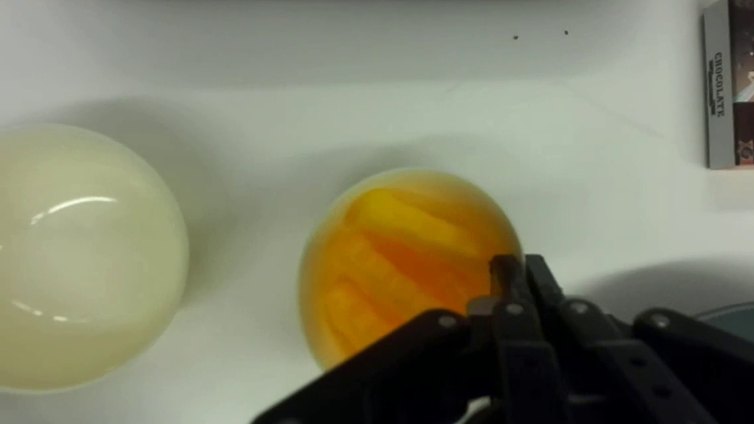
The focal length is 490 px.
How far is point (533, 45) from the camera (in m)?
0.22
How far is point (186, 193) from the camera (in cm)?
19.4
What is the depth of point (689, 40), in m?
0.23
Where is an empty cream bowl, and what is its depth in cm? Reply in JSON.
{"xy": [85, 270], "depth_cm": 17.3}
